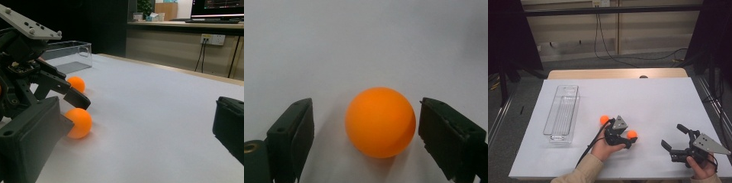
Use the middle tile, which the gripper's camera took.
**Tell me how far into the scene the small smooth orange plastic ball seen at (381, 121) sits, measured from the camera.
Options: 1.4 in | 3.5 in | 0.8 in | 2.2 in**
3.5 in

**the small smooth orange plastic ball seen at (381, 121) how wide
Options: 1.5 in | 0.9 in**
1.5 in

